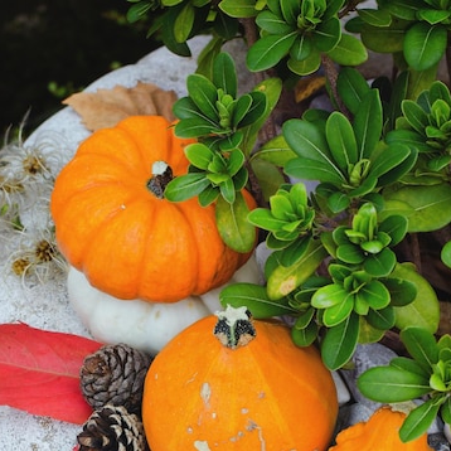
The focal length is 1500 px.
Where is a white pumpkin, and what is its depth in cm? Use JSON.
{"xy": [144, 313], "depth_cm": 78.4}
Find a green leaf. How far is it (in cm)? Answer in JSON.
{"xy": [392, 384], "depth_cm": 66.8}
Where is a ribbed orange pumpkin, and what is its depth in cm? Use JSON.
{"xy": [139, 217], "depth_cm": 74.9}
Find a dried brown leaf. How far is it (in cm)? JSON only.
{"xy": [121, 103], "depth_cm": 87.8}
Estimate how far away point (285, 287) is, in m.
0.704
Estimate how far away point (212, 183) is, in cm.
71.4
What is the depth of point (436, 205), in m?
0.699
